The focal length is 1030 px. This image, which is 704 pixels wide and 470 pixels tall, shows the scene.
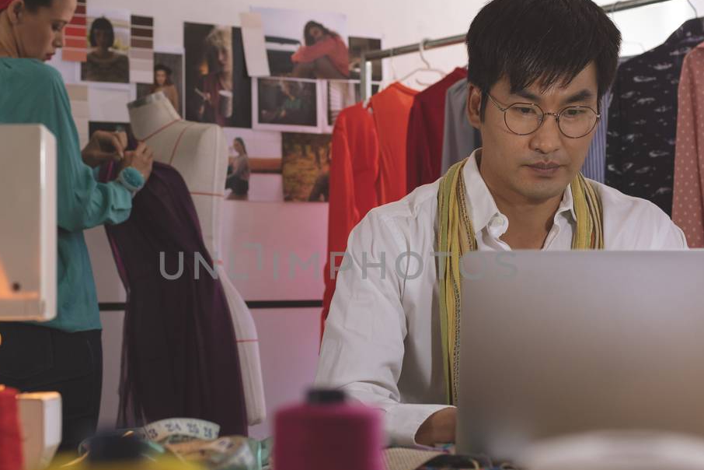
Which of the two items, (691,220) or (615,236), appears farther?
(691,220)

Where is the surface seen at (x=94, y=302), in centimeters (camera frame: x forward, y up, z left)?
(246, -16, 62)

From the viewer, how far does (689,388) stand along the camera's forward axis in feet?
3.48

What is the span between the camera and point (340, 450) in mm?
587

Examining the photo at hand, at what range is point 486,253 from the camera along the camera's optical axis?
1.14 meters

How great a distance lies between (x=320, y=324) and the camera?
10.8ft

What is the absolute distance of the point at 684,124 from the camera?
2.94 m

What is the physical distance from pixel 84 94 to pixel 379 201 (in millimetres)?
970

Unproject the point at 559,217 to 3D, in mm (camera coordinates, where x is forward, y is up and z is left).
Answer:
(2059, 34, -412)

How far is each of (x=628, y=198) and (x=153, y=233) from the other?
50.1 inches

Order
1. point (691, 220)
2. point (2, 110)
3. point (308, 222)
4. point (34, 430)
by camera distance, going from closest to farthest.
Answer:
point (34, 430) < point (2, 110) < point (691, 220) < point (308, 222)

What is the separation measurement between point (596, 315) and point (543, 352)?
7 centimetres

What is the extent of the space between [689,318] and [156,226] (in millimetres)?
1923

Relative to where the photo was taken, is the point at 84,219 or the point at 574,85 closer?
the point at 574,85

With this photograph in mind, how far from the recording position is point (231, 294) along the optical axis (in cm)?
287

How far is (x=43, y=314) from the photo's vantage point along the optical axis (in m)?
1.09

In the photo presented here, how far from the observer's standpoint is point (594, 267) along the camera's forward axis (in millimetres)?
1084

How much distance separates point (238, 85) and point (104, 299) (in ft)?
2.65

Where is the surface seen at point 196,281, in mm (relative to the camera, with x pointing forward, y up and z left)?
(2751, -124, 415)

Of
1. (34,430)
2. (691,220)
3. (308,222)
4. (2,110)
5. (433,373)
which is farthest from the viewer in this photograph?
(308,222)

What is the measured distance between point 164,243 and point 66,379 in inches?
21.9

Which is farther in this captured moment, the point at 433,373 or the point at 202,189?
the point at 202,189

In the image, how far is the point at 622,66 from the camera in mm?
3129
